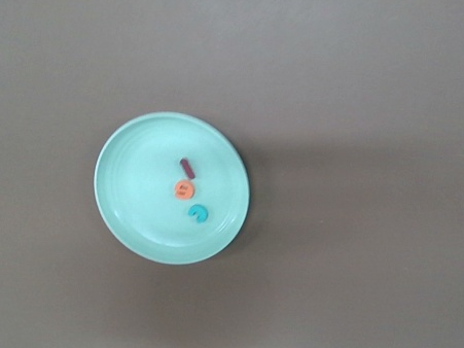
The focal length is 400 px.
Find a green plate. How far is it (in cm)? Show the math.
Position in the image: (140, 169)
Opposite edges: (100, 152), (242, 223)
Size in the image = √((242 - 100)² + (223 - 152)²) = 159 px
True size ≈ 19.7 cm
Depth = focal length × true size / size in the image = 400 × 19.7 / 159 = 49.6 cm
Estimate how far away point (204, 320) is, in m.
0.593
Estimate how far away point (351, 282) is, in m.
0.551
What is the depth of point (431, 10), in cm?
42.7
